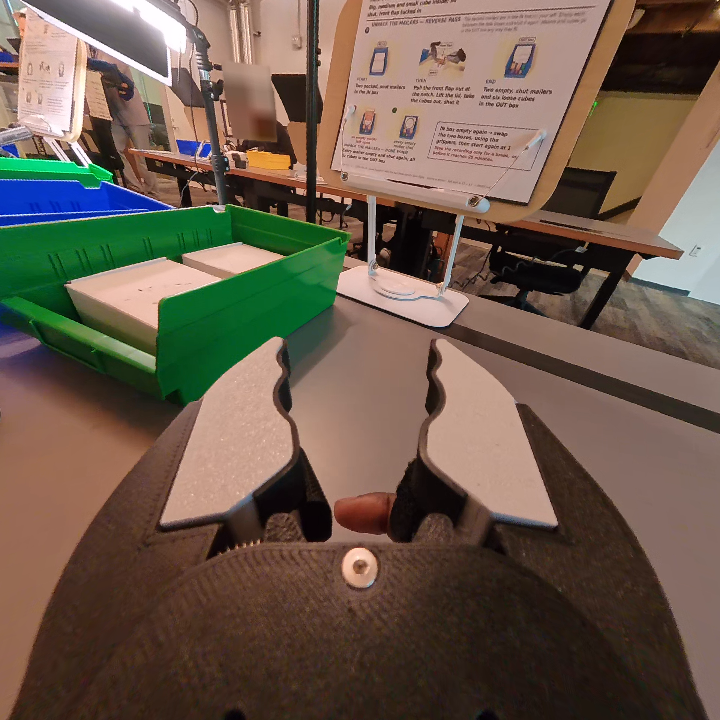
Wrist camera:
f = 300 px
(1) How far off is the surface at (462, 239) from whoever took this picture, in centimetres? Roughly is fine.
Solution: 443 centimetres.
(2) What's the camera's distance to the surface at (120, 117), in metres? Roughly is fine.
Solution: 3.28 metres.
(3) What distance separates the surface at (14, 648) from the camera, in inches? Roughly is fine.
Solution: 5 inches.
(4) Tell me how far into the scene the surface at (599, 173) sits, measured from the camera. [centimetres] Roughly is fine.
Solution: 183 centimetres.
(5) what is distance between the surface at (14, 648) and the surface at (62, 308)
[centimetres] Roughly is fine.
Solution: 29 centimetres.
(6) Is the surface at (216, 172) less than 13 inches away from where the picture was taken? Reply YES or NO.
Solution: NO.
